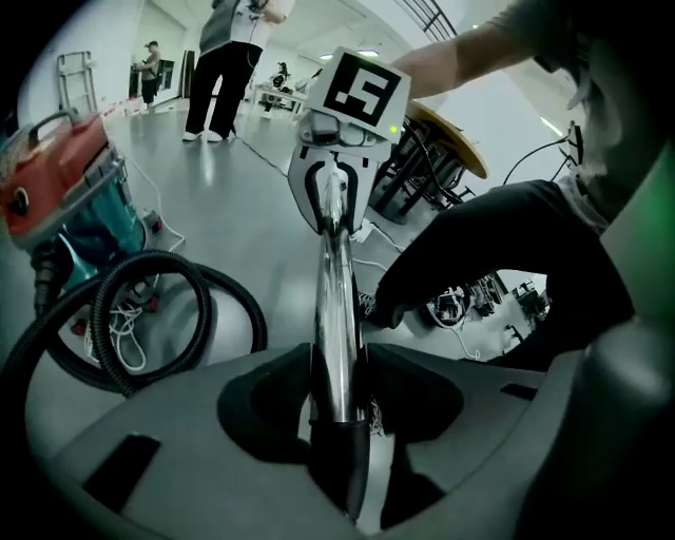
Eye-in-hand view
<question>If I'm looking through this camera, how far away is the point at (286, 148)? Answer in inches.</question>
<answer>52.5 inches</answer>
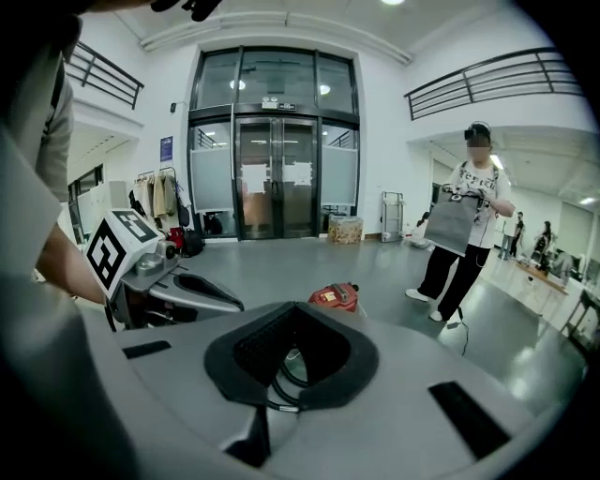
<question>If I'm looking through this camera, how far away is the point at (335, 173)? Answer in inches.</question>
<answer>114.6 inches</answer>
